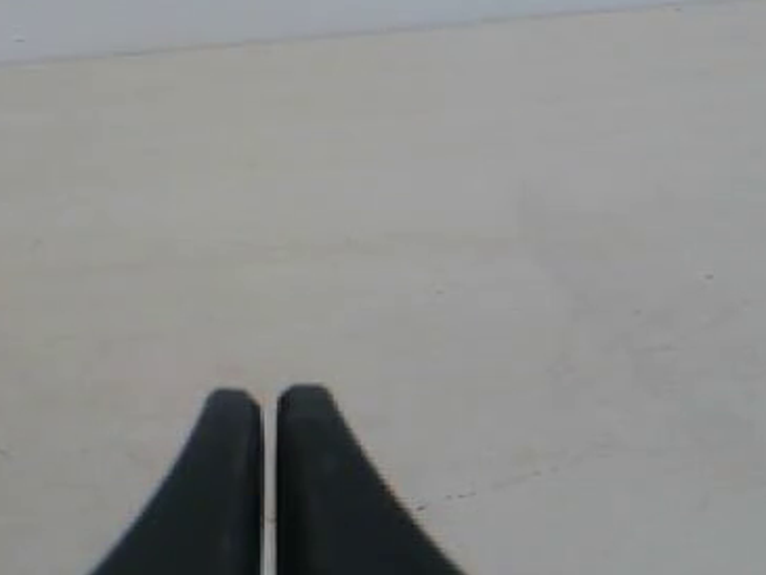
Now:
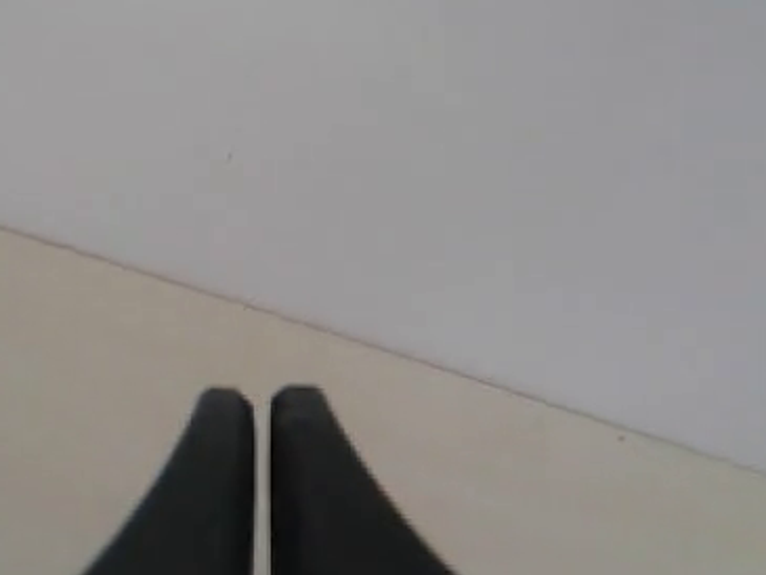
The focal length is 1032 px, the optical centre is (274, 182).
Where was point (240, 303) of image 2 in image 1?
[302, 31]
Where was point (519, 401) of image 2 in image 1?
[573, 18]
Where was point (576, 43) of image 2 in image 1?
out of view
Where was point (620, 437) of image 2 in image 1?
[674, 11]
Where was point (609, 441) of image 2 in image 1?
[665, 15]
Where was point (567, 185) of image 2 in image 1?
out of view
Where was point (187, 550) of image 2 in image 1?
on the gripper
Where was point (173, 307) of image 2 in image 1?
[248, 52]
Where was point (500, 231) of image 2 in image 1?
out of view
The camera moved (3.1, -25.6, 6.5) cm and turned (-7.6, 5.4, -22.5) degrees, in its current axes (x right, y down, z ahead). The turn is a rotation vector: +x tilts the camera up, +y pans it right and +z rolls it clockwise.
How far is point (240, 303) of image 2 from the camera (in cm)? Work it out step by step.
Same point in image 1: (302, 31)
Lens distortion: small
Corrected for the turn = (302, 31) rotated by (7.6, -5.4, 22.5) degrees = (291, -105)
Shift in y = -105 - 303 = -408 px
Pixels from centre = -105 - 182 = -287 px
Depth = (focal length * move down - pixels from centre * move ahead) / shift = (1032 * (-25.6) - (-287) * 6.5) / (-408) = (-26419.2 - (-1865.5)) / (-408) = -24553.7 / (-408) = 60.2 cm
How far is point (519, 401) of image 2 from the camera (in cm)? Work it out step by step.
Same point in image 1: (573, 18)
Lens distortion: small
Corrected for the turn = (573, 18) rotated by (7.6, -5.4, 22.5) degrees = (544, -7)
Shift in y = -7 - 401 = -408 px
Pixels from centre = -7 - 182 = -189 px
Depth = (focal length * move down - pixels from centre * move ahead) / shift = (1032 * (-25.6) - (-189) * 6.5) / (-408) = (-26419.2 - (-1228.5)) / (-408) = -25190.7 / (-408) = 61.7 cm
